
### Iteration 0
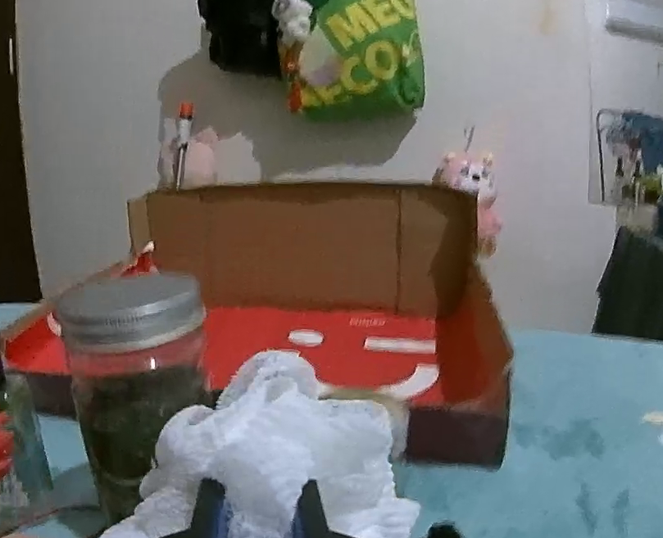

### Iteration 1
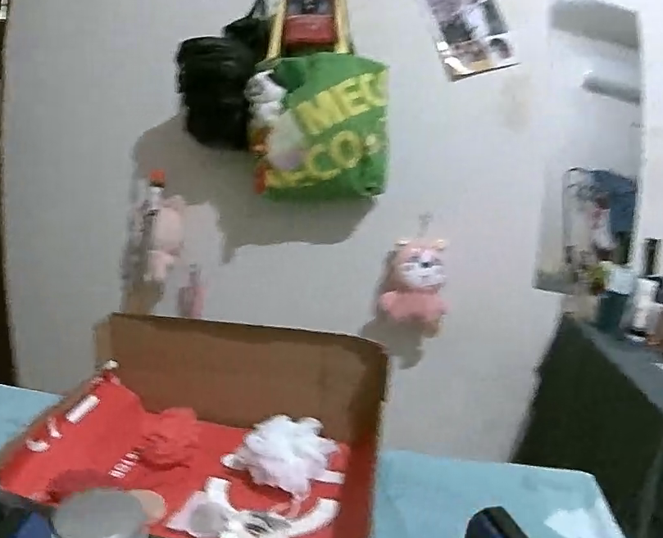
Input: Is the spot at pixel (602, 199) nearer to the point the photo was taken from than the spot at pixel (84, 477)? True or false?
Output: false
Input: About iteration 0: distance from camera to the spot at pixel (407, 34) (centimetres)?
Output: 108
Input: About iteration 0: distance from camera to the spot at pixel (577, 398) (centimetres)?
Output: 36
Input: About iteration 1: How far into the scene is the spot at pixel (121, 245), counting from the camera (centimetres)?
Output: 147
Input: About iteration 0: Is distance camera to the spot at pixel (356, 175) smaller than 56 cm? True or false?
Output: false
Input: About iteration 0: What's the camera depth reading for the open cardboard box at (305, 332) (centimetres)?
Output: 48
